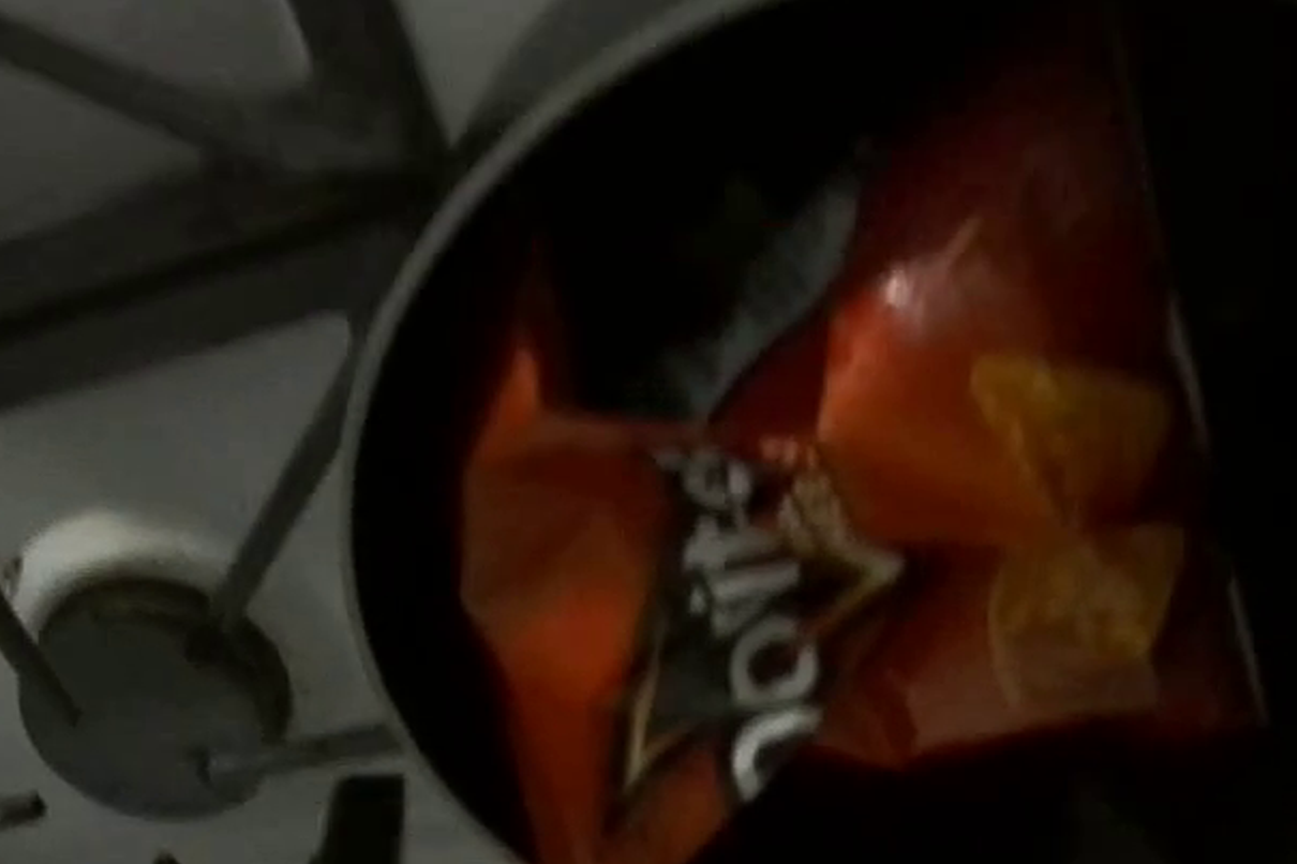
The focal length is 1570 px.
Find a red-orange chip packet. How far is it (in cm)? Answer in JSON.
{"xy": [884, 575], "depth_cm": 23.7}
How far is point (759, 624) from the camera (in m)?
0.242
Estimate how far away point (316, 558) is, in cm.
36.8
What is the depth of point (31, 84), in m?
0.306
